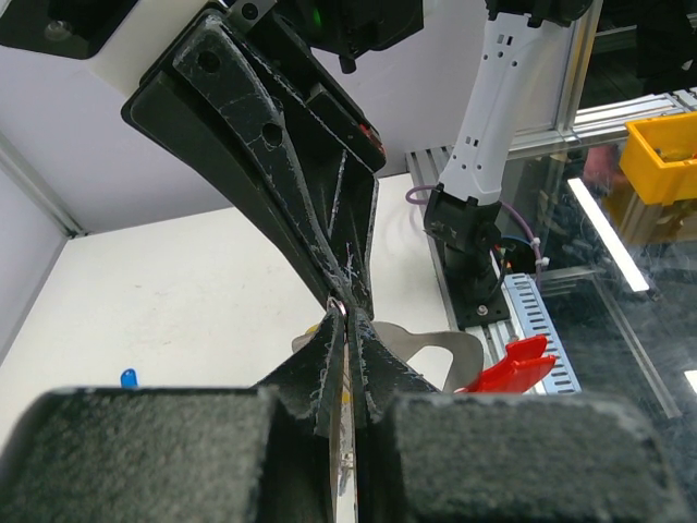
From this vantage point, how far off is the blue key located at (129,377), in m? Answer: 0.606 m.
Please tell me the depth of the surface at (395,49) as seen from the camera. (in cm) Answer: 68.2 cm.
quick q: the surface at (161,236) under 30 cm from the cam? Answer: No.
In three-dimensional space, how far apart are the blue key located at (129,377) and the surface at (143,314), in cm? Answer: 11.7 cm.
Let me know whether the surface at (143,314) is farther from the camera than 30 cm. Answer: Yes.
